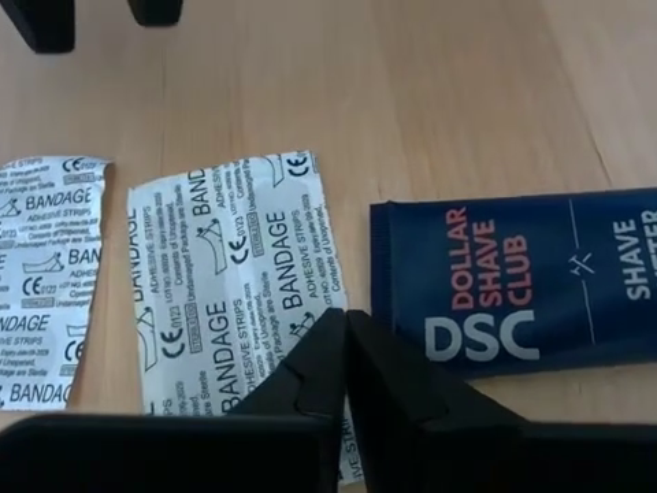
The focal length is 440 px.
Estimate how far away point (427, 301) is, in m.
0.10
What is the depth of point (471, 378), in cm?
9.9
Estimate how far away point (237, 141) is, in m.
0.14
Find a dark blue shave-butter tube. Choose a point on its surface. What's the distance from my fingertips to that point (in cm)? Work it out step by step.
Where the fingertips would meet: at (343, 328), depth ≈ 11.0 cm
Dark blue shave-butter tube: at (539, 282), depth ≈ 9.2 cm
Ahead = object depth - fingertip depth = 9.2 - 11.0 = -1.8 cm
Right of the fingertips ≈ 4.0 cm
Down from the fingertips ≈ -1.2 cm
Straight-line distance = √(ahead² + right² + down²) = √((-1.8)² + 4.0² + (-1.2)²) = 4.5 cm
